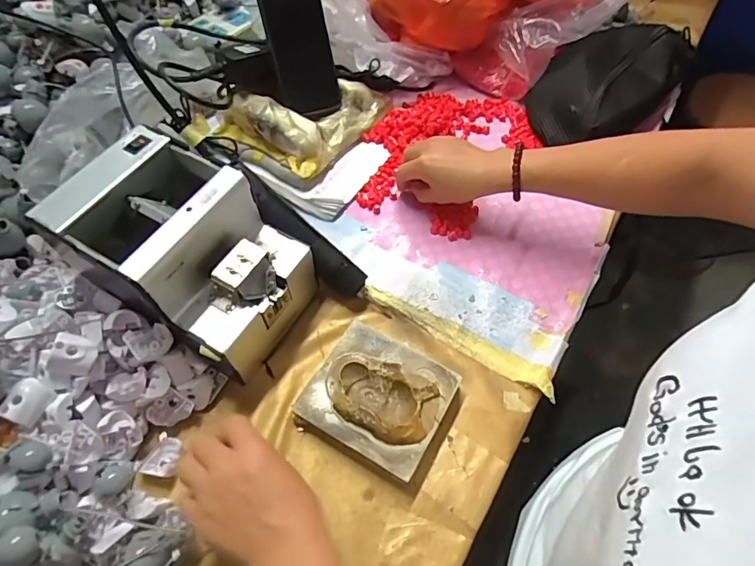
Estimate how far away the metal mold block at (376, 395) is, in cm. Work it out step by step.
Edge pixels: (321, 366), (443, 439)
Real span ≈ 12.6 cm
Span in pixels = √((443 - 321)² + (439 - 366)²) = 142 px
Focal length ≈ 460 px
Depth = focal length · real span / span in pixels = 460 · 12.6 / 142 = 40.8 cm
